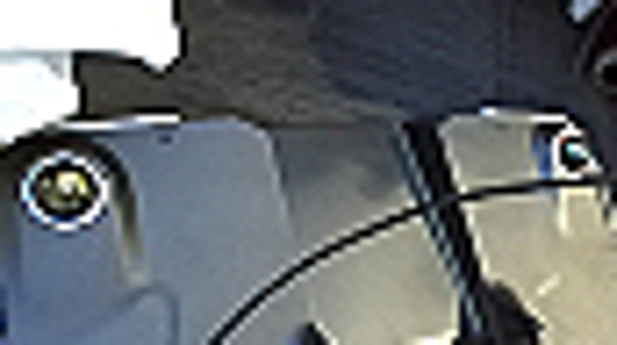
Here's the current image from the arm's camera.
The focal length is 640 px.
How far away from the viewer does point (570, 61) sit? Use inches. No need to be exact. 48
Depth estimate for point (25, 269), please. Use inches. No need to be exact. 18
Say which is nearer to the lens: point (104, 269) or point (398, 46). point (104, 269)
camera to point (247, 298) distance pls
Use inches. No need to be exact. 20
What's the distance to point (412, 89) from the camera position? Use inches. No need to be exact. 40
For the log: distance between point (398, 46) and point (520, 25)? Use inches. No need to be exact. 11
